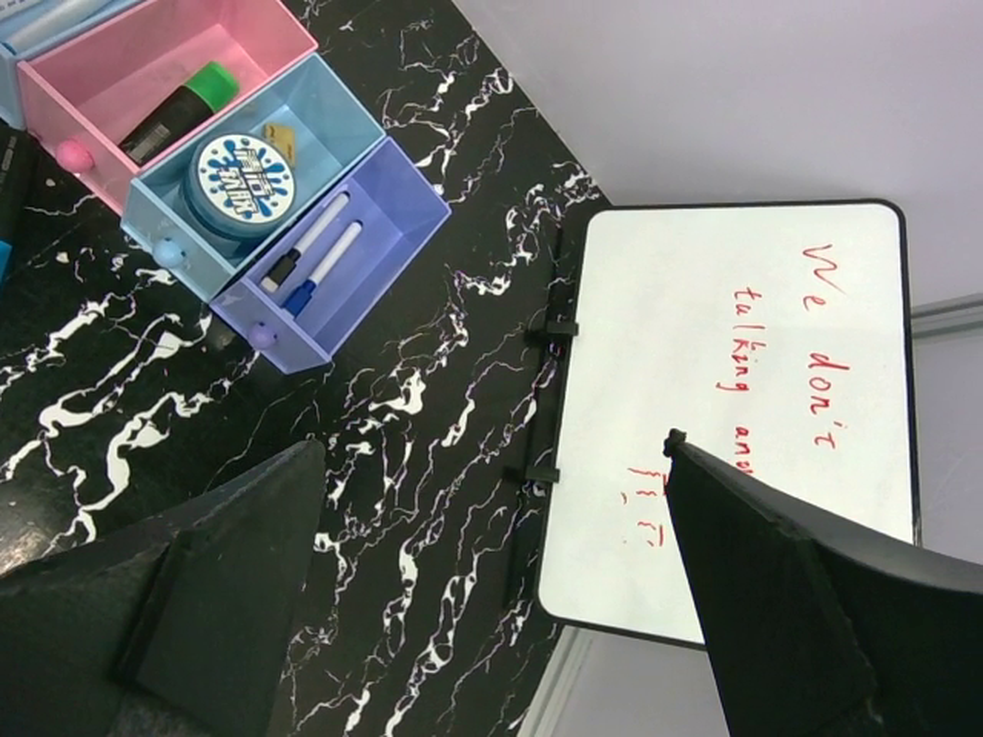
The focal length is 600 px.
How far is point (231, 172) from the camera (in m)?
0.38
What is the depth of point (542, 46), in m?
0.60
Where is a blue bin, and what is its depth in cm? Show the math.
Location: (397, 206)
Edge pixels: (254, 346), (429, 182)
Size in pixels = √((429 - 254)² + (346 - 182)²) = 240 px
True size ≈ 18.3 cm
Distance from the camera = focal length × true size / size in pixels = 600 × 18.3 / 240 = 45.8 cm
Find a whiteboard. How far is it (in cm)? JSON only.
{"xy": [742, 329], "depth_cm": 55.6}
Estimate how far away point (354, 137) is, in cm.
46.6
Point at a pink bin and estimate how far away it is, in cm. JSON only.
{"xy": [86, 92], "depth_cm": 38.5}
